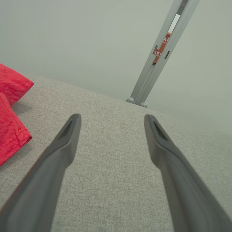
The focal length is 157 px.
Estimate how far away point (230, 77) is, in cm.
68.6
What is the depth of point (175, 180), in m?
0.066
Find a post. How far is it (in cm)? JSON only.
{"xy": [149, 80], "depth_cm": 71.9}
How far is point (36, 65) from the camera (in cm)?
69.4
